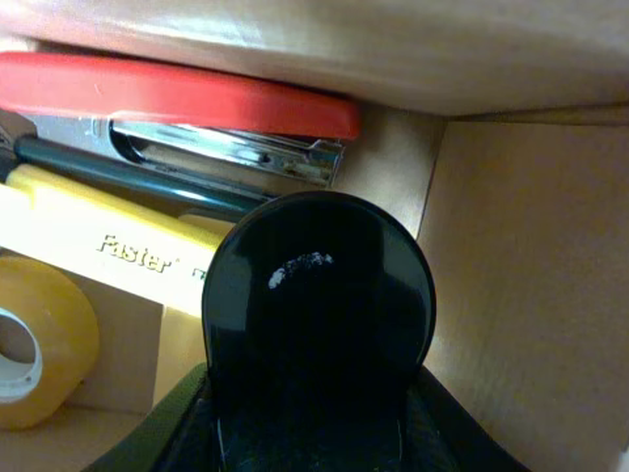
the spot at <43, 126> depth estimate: 11 cm
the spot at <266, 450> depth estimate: 8 cm
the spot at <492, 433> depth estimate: 9 cm
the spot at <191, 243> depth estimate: 11 cm
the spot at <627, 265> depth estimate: 6 cm
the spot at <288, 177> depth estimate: 12 cm
